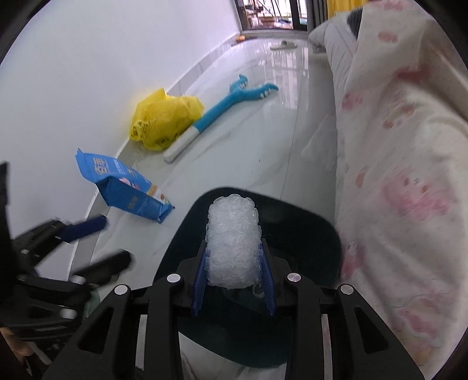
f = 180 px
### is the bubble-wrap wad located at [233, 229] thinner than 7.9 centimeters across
Yes.

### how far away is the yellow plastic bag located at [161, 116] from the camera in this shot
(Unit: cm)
Approximately 64 centimeters.

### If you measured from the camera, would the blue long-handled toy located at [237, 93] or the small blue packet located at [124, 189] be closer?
The small blue packet.

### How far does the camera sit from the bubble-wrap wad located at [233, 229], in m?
Approximately 0.11 meters.

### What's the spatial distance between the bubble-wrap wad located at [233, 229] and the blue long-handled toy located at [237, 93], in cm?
Approximately 84 centimeters.

